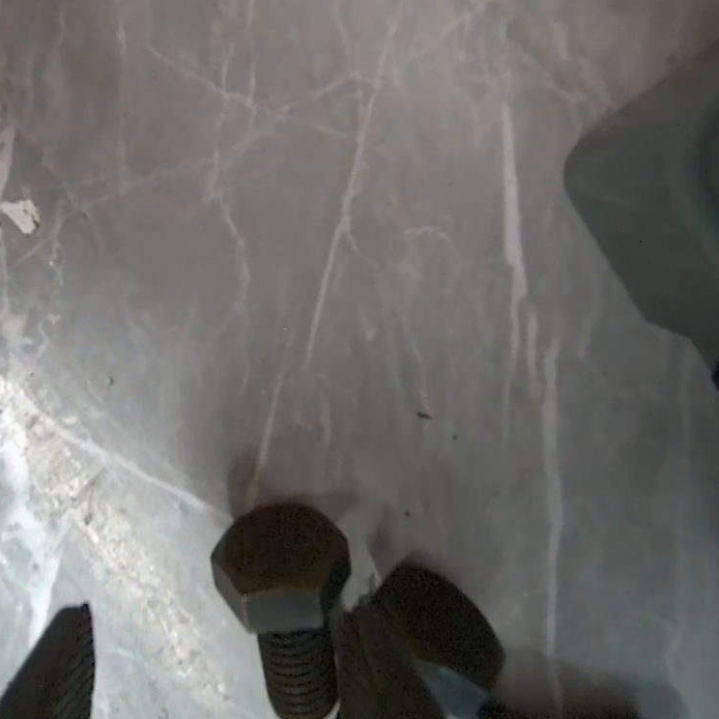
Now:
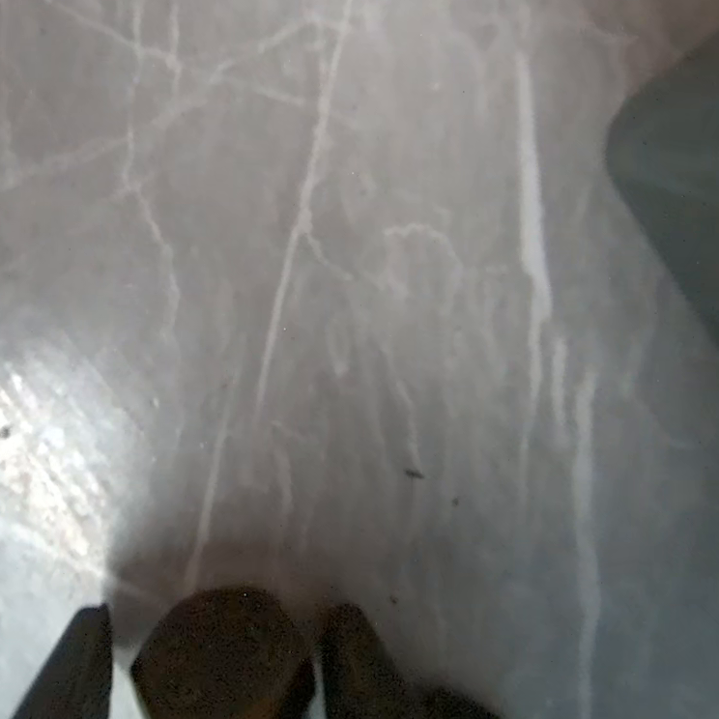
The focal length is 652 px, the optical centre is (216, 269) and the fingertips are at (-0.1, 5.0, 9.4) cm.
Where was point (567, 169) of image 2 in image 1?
[538, 189]
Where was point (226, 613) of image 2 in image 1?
[282, 518]
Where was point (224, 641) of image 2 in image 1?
[283, 534]
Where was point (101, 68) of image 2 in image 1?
[196, 107]
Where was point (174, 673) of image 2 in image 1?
[246, 555]
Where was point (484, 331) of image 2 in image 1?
[477, 307]
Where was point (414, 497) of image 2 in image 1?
[423, 433]
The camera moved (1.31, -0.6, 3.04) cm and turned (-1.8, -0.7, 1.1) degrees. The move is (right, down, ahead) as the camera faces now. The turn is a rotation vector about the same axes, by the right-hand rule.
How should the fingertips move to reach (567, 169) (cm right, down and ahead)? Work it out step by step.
Match in image 1: (538, 189)
Lens distortion: small
Corrected for the turn = (538, 189) rotated by (1.8, 0.7, -1.1) degrees = (548, 161)
Shift in x = 548 - 567 = -19 px
Pixels from centre = 548 - 216 = 332 px
Depth = (focal length · move right - pixels from centre · move ahead) / shift = (652 · 1.31 - 332 · 3.04) / (-19) = (854.12 - 1009.28) / (-19) = -155.16 / (-19) = 8.2 cm
Right of the camera = (x - centre x) · depth / focal length = (567 - 216) · 8.2 / 652 = 4.4 cm
Down from the camera = (y - centre y) · depth / focal length = (169 - 269) · 8.2 / 652 = -1.3 cm
From the fingertips = (right, down, depth) - fingertips = (4.4, -1.3, 8.2) - (-0.1, 5.0, 9.4) = (4.5, -6.3, -1.2) cm
Between the fingers? no
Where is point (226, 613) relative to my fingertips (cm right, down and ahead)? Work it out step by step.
Match in image 1: (282, 518)
Lens distortion: small
Corrected for the turn = (282, 518) rotated by (1.8, 0.7, -1.1) degrees = (294, 494)
Shift in y = 494 - 613 = -119 px
Pixels from centre = 494 - 269 = 225 px
Depth = (focal length · move down - pixels from centre · move ahead) / shift = (652 · (-0.6) - 225 · 3.04) / (-119) = (-391.2 - 684) / (-119) = -1075.2 / (-119) = 9.0 cm
Right of the camera ≈ 0.1 cm
Down from the camera ≈ 4.5 cm
From the fingertips = (right, down, depth) - fingertips = (0.1, 4.5, 9.0) - (-0.1, 5.0, 9.4) = (0.2, -0.5, -0.4) cm
Between the fingers? yes
